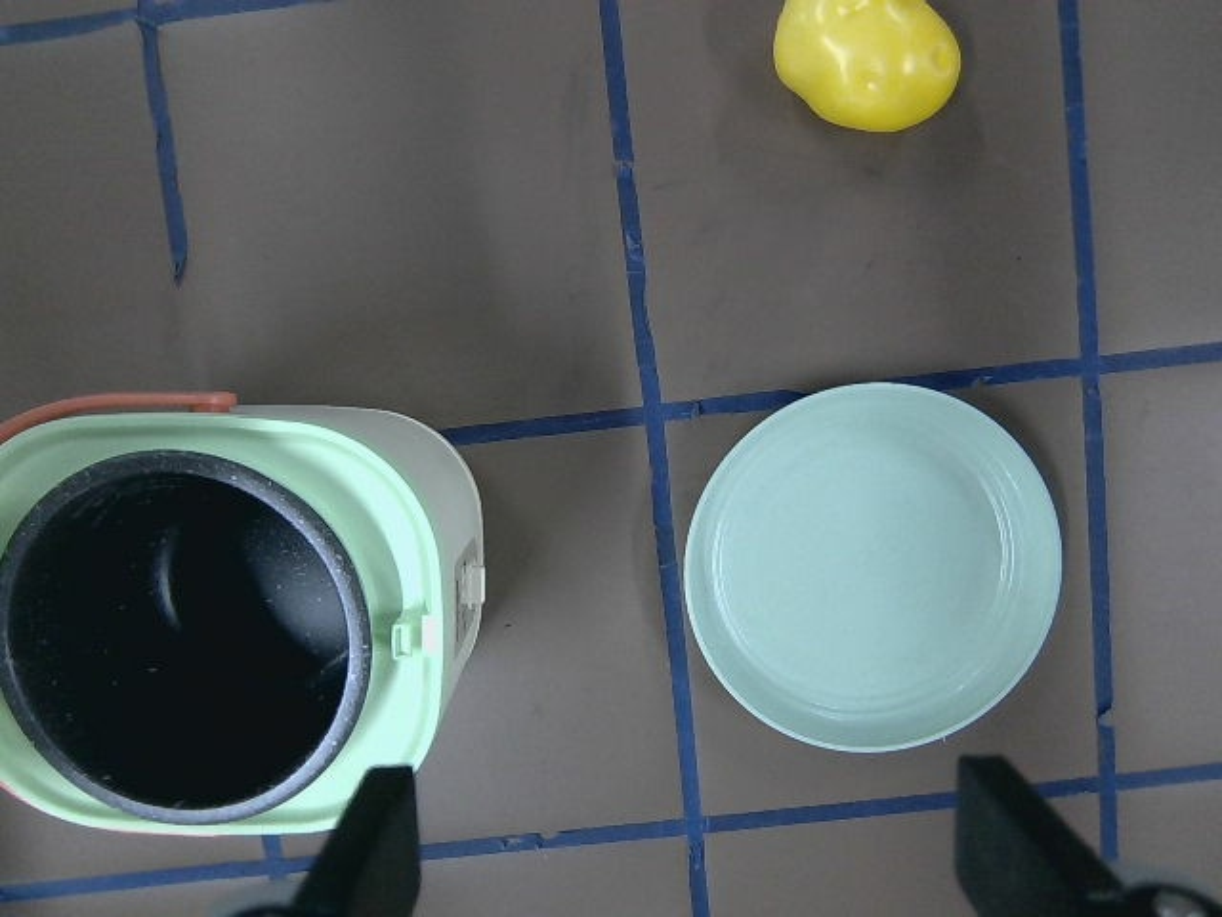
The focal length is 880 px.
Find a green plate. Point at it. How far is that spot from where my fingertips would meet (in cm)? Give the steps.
Where the fingertips would meet: pixel (682, 784), depth ≈ 16.0 cm
Green plate: pixel (871, 572), depth ≈ 48.5 cm
Forward = object depth − fingertip depth = 48.5 − 16.0 = 32.5 cm
Right of the fingertips ≈ 12.6 cm
Down from the fingertips ≈ 0.6 cm
Total distance = √(forward² + right² + down²) = √(32.5² + 12.6² + 0.6²) = 34.9 cm
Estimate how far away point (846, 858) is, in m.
0.51
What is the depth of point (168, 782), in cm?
32.9
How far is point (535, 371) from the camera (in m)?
0.48
